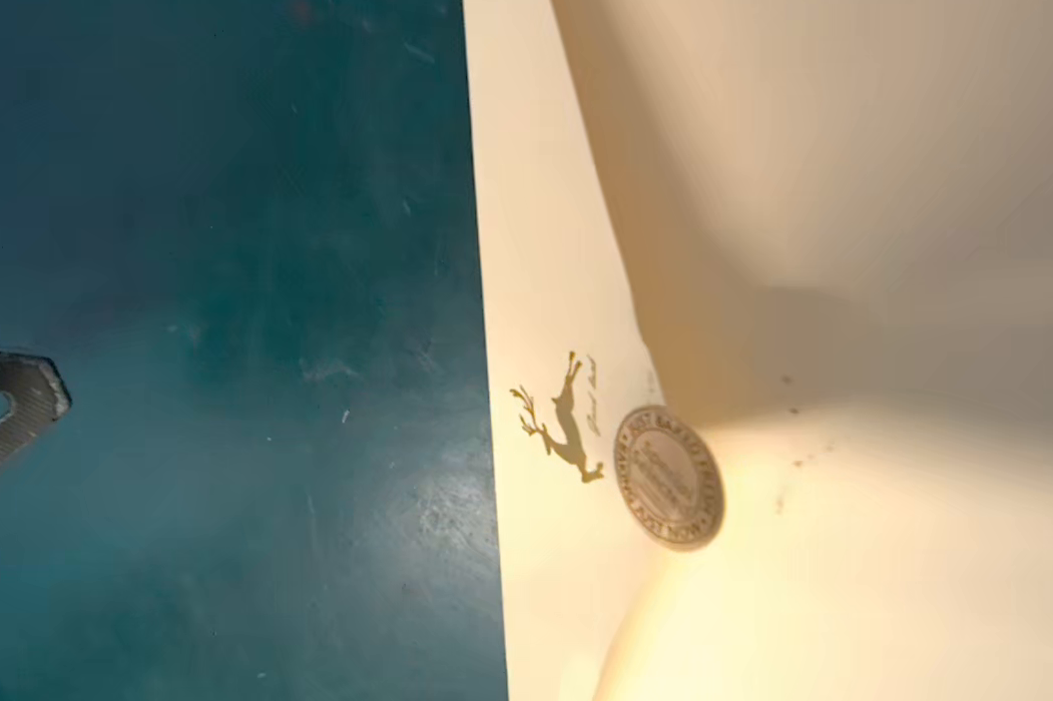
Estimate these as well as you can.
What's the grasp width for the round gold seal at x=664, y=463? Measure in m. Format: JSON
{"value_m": 0.021}

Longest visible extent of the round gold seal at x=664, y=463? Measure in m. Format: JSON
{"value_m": 0.031}

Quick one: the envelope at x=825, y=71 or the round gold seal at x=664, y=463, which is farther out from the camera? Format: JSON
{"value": "round gold seal"}

